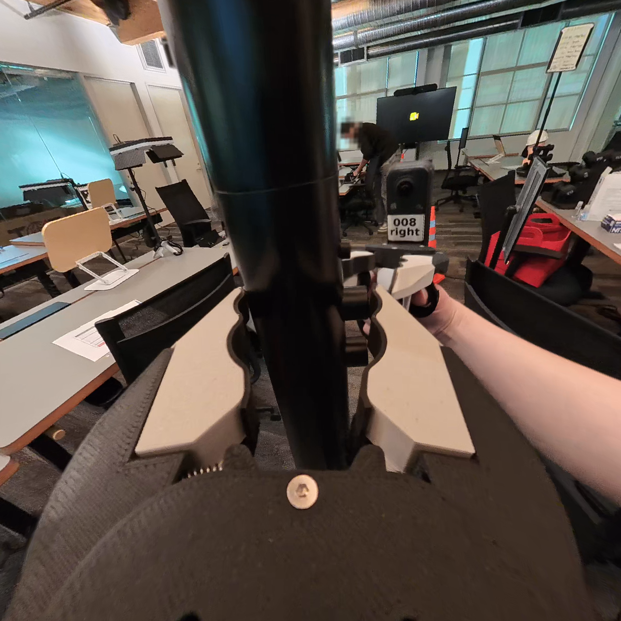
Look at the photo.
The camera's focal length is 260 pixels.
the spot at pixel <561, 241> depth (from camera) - 134 centimetres.
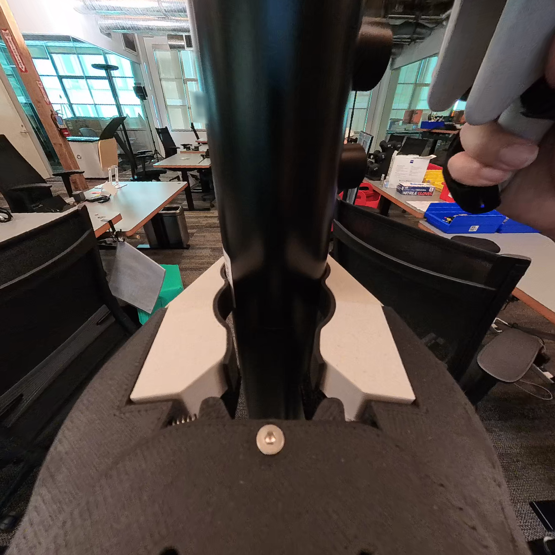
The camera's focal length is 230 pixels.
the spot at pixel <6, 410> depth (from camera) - 61 centimetres.
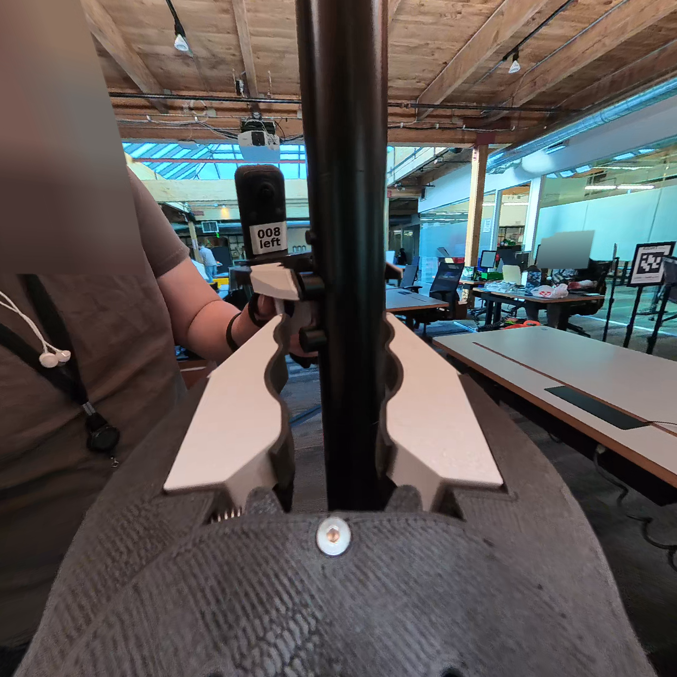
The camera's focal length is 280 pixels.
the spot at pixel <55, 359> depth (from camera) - 23 centimetres.
